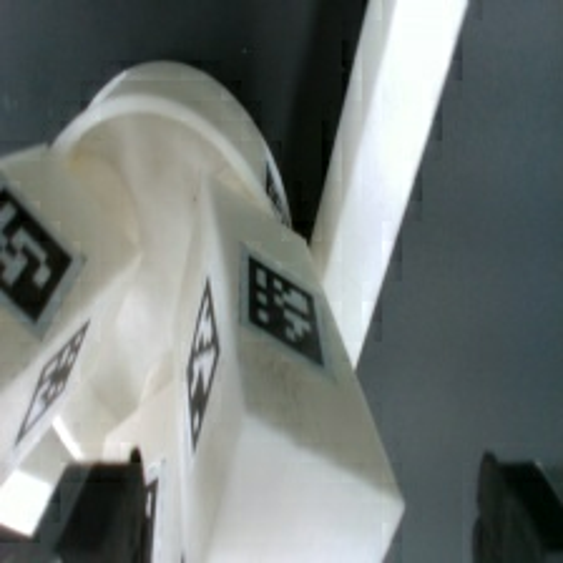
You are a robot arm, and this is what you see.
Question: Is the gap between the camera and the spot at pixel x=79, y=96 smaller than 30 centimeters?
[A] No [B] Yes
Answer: [B]

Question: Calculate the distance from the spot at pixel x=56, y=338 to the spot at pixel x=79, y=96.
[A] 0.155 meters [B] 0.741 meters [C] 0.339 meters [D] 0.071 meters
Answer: [D]

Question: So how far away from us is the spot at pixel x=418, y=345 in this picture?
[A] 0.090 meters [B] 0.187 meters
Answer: [B]

